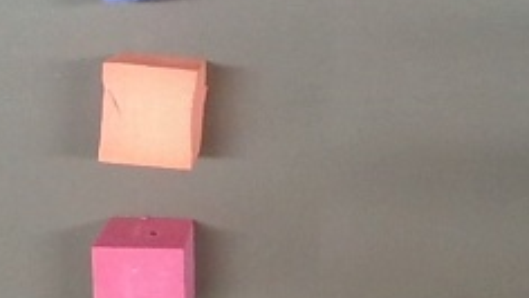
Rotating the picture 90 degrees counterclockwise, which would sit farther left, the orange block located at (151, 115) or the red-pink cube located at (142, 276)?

The orange block.

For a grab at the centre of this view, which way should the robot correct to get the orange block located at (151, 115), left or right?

Left.

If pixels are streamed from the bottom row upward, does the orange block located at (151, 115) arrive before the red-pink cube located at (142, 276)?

No.

